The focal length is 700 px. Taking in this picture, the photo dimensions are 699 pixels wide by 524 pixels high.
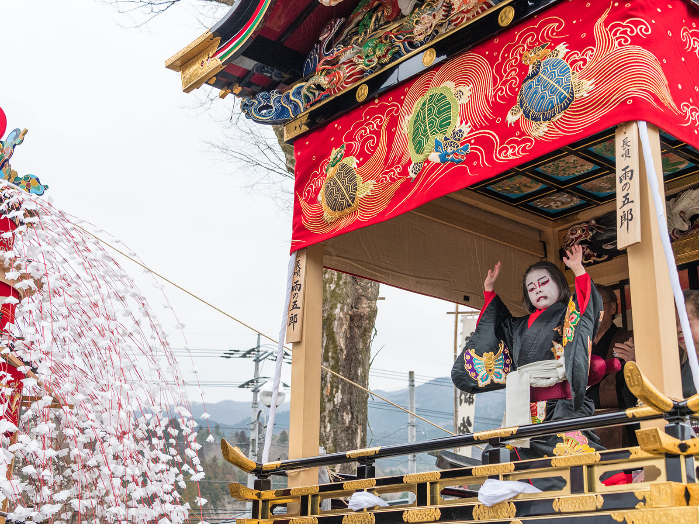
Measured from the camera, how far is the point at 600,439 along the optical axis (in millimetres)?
4758

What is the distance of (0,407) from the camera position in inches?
103

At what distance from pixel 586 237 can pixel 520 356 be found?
1.73 m

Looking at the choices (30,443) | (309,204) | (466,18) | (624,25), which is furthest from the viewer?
(309,204)

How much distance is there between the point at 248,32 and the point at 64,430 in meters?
2.65

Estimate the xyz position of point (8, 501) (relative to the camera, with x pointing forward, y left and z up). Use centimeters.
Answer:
(412, 201, -141)

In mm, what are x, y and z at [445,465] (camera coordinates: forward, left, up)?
(4857, -666, -1412)

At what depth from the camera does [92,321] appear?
300cm

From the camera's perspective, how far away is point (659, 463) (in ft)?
7.86

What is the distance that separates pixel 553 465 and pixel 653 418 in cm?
46

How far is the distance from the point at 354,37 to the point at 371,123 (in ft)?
1.91

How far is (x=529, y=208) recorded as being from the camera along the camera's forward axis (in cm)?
519

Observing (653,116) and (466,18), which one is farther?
(466,18)

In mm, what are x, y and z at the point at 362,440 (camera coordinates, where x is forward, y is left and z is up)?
(7258, -134, -1857)

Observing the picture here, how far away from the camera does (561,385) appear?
3616 mm

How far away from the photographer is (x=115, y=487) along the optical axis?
279cm

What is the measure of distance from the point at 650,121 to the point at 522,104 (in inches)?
25.4

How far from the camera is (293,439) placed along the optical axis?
13.8 ft

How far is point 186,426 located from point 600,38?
2.47 m

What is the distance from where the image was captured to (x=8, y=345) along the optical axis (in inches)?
129

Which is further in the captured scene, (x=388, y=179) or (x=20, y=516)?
(x=388, y=179)

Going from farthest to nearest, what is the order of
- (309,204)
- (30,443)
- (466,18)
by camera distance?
(309,204) > (466,18) > (30,443)

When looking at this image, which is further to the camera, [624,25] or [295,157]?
[295,157]
